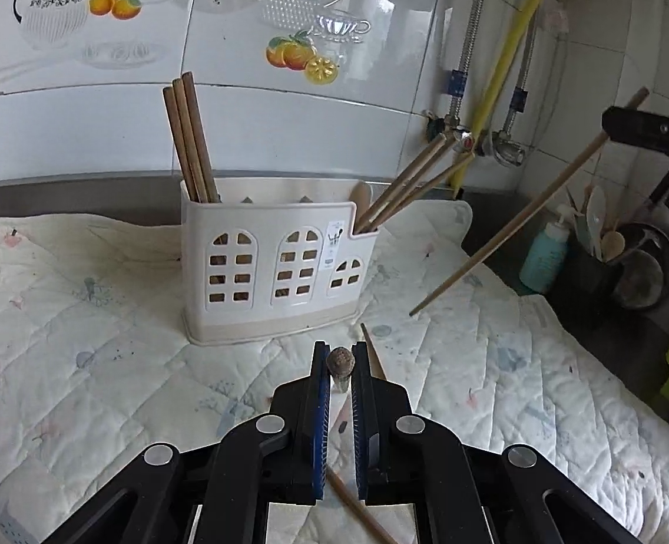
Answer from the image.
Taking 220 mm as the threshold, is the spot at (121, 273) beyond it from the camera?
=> Yes
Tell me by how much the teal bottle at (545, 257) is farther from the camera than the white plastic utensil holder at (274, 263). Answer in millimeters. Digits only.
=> 237
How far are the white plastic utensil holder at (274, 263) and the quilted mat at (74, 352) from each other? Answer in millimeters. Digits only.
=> 212
